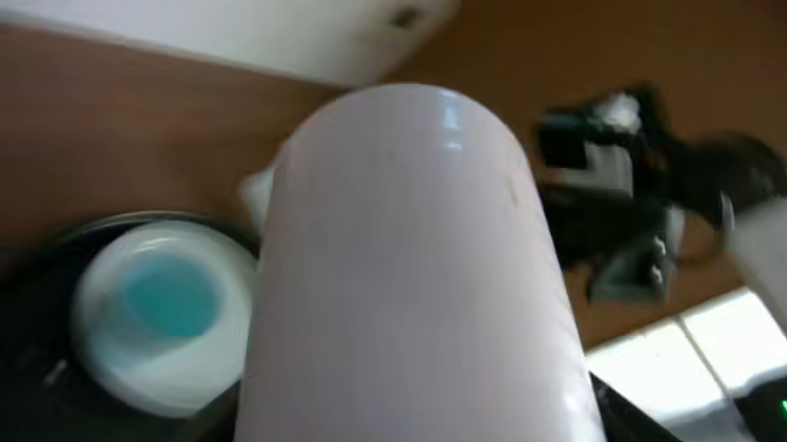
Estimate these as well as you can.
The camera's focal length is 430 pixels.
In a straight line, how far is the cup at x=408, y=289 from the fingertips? approx 3.6 centimetres
